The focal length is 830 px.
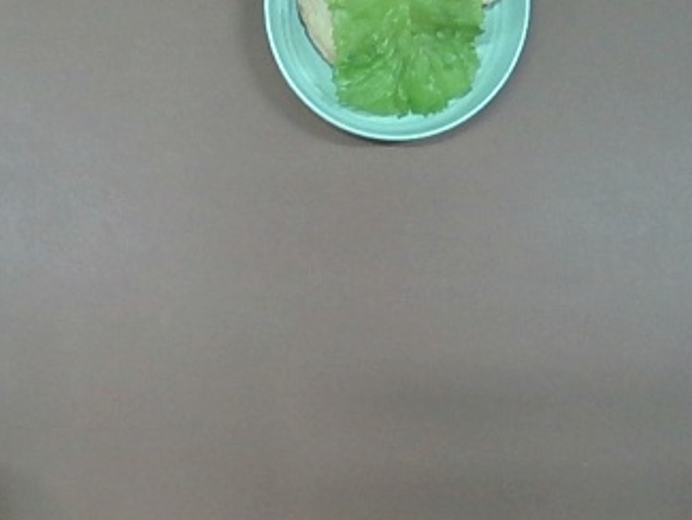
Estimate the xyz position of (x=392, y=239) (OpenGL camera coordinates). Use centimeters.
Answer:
(3.5, 1.4, -67.9)

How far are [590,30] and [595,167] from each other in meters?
0.106

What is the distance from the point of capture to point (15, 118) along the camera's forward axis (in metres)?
0.641

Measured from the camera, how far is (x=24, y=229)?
0.638m

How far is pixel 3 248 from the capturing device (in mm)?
636

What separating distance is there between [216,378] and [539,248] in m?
0.280

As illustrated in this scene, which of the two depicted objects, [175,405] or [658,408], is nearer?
[175,405]

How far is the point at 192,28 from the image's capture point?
66.2 cm

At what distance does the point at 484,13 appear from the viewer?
0.679 m

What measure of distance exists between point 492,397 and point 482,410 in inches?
0.53

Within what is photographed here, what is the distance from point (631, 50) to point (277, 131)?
28.6 cm

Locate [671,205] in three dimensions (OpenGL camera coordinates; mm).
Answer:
(258, 40, -712)

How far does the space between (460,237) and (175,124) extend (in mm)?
244

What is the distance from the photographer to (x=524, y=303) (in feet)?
2.271

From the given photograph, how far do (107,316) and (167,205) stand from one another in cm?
10.0

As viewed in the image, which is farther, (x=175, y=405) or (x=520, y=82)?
(x=520, y=82)

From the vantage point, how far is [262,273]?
0.663 meters

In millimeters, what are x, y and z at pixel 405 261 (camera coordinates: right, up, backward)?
(46, -3, -680)

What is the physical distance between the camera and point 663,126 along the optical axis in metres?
0.712

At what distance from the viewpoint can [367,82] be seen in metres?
0.660
